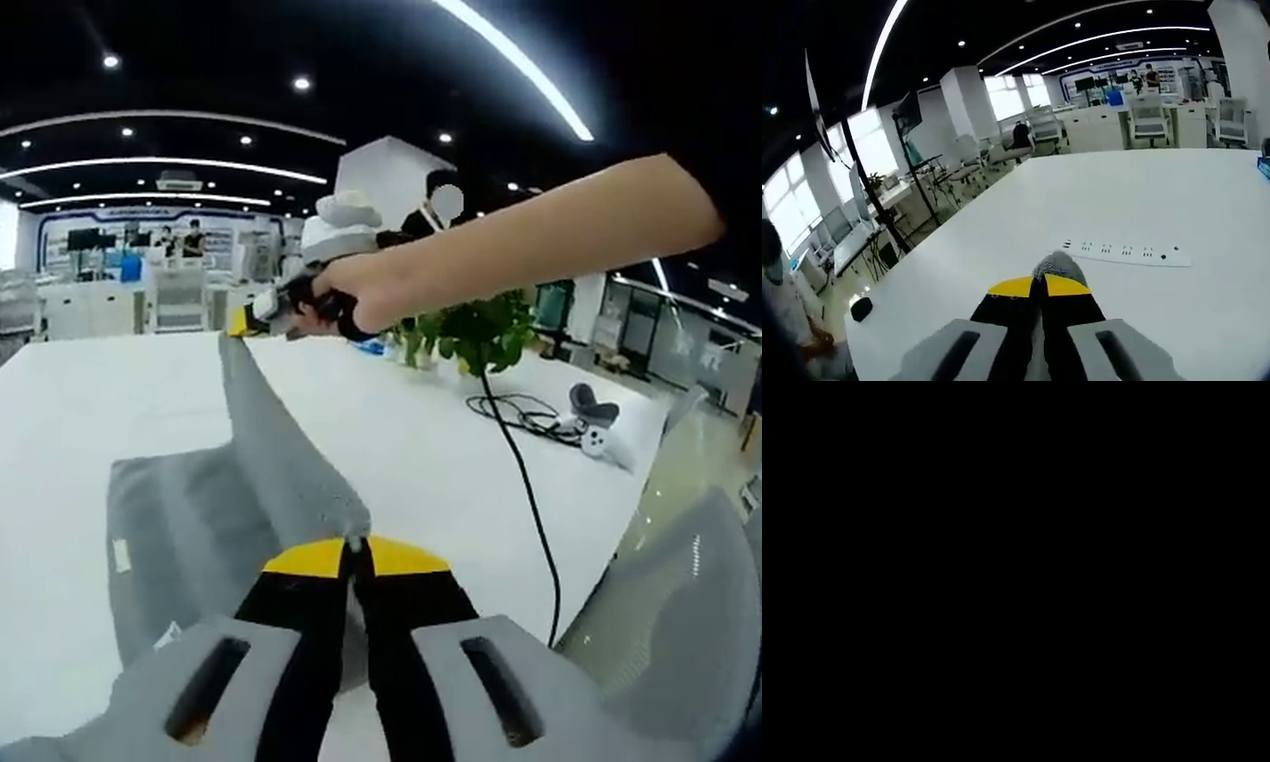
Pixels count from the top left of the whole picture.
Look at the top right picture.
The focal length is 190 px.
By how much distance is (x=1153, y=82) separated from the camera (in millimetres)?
3740

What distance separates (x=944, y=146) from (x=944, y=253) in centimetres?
456.9

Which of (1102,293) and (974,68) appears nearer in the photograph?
(1102,293)

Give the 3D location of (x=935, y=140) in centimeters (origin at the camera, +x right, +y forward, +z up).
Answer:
(-208.4, 437.1, 127.0)

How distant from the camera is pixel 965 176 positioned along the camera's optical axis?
9.556 feet

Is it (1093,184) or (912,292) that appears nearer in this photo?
(912,292)

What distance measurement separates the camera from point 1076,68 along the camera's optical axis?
5.140 m

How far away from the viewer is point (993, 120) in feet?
14.566

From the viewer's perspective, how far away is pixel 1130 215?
0.376m

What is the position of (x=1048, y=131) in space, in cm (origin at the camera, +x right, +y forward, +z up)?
(48.1, 267.9, 88.5)

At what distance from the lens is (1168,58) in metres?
3.393

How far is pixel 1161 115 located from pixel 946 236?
2496 mm

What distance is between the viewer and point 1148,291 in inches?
8.04

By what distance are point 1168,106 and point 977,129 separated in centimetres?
373.2

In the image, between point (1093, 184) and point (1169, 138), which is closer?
point (1093, 184)

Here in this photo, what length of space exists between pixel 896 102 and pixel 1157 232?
17.394 ft

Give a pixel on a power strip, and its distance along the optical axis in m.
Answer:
(1126, 250), 0.297 m

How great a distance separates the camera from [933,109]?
4.280 meters
